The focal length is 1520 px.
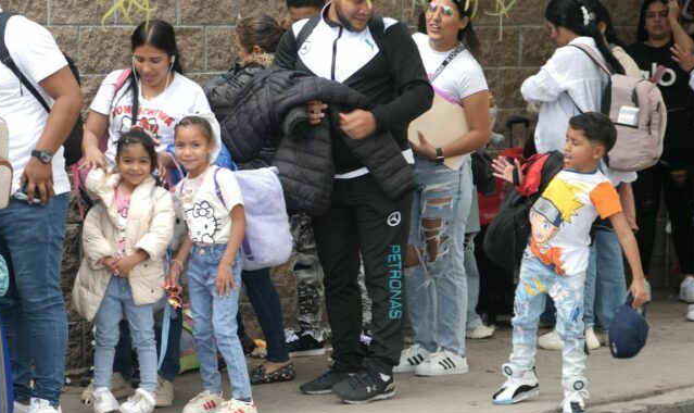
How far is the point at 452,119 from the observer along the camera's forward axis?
7.48 metres

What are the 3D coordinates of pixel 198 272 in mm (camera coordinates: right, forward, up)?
(-644, 6574, -284)

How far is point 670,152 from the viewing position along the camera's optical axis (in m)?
9.50

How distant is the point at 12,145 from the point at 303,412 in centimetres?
174

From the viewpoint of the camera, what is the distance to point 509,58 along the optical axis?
937 cm

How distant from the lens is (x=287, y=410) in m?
6.81

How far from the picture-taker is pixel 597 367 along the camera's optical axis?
25.5ft

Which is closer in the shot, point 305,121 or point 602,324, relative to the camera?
point 305,121

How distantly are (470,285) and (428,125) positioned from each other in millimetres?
1496

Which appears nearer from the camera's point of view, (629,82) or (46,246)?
(46,246)

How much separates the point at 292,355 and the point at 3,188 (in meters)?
2.72

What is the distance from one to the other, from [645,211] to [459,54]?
2.46m

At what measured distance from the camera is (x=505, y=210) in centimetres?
707

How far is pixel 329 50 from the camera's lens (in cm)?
681

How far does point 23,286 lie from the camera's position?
6253 mm

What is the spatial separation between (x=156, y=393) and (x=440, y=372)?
4.85 feet

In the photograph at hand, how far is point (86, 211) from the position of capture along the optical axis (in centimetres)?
768

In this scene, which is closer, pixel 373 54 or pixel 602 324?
pixel 373 54

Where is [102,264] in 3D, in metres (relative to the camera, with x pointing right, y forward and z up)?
(-1.06, 6.57, -0.25)

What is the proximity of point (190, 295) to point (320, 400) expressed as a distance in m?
0.83

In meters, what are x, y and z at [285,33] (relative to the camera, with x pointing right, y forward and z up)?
(-0.29, 7.03, 0.80)
